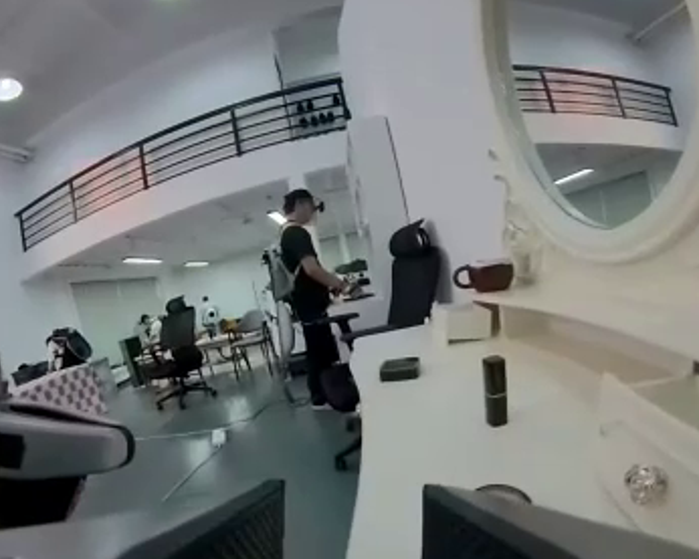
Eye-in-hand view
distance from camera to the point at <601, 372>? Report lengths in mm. The point at <601, 372> sits about 330mm away.
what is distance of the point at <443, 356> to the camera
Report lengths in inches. Around 21.6in.
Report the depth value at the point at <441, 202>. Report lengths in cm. It's about 122.2cm away.
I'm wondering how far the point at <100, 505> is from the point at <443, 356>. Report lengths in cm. About 213.4cm.
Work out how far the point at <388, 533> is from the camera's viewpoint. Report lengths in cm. About 16.9cm.
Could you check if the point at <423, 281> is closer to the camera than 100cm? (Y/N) N
